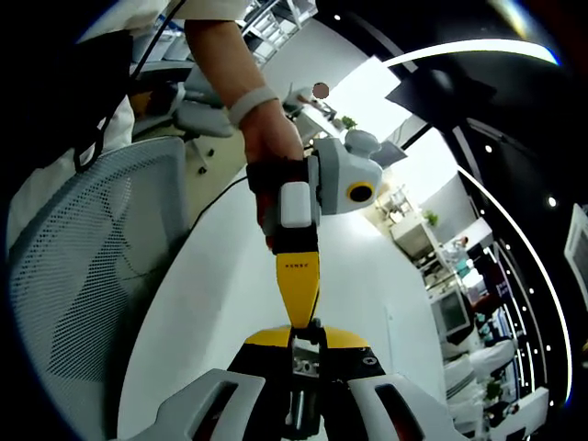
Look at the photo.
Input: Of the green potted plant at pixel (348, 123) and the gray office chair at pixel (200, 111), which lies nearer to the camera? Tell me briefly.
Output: The gray office chair is closer.
